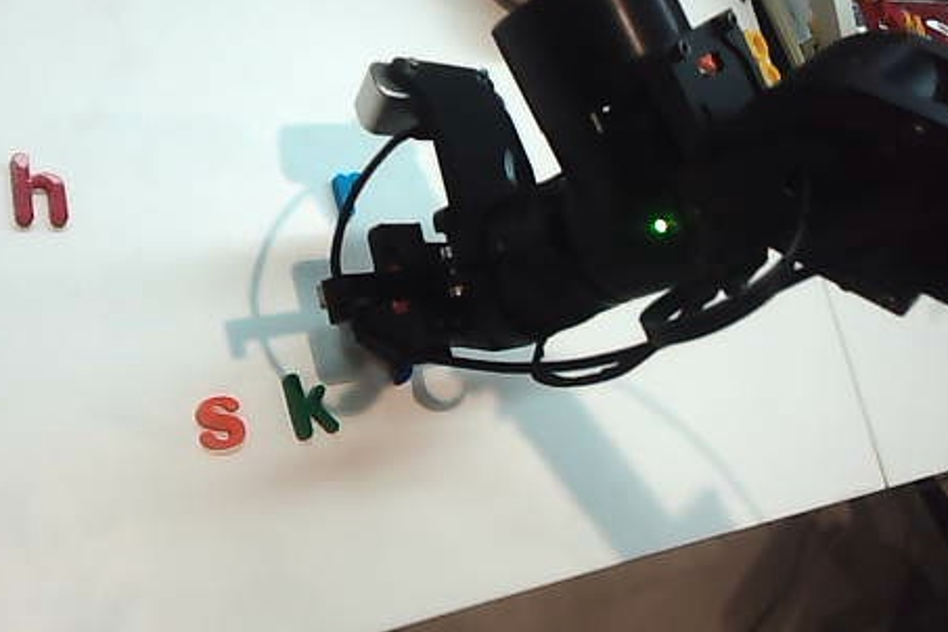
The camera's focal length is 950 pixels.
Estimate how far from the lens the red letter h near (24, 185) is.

approx. 16.1 inches

